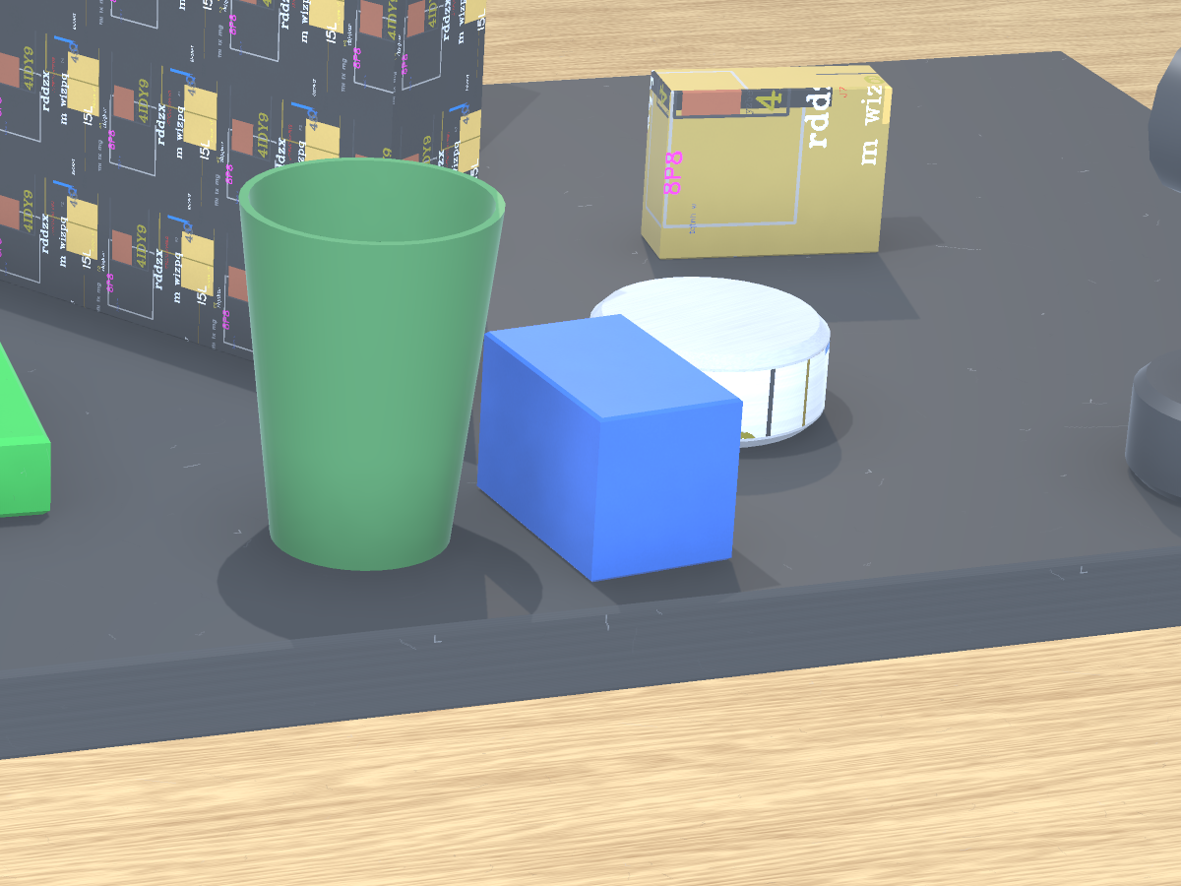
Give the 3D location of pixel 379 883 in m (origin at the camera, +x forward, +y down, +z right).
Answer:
(2.632, 0.284, -0.136)

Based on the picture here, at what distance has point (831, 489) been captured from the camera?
1387 mm

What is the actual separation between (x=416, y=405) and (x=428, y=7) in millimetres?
179

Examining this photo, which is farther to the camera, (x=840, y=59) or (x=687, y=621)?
(x=840, y=59)

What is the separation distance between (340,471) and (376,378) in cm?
3.5

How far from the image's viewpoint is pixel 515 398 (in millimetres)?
1335

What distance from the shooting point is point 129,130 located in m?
1.468

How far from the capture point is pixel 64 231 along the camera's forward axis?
1.501m

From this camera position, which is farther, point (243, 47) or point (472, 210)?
point (243, 47)

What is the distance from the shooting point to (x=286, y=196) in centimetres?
131.3

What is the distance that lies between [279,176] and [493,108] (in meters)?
0.455

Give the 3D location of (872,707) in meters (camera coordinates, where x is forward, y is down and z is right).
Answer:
(2.912, 0.188, 0.201)

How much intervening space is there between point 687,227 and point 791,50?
2.837 m

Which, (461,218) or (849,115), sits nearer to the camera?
(461,218)

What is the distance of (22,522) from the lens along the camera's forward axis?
4.345 feet

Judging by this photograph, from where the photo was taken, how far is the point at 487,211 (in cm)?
130.1

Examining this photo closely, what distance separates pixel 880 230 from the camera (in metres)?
1.637
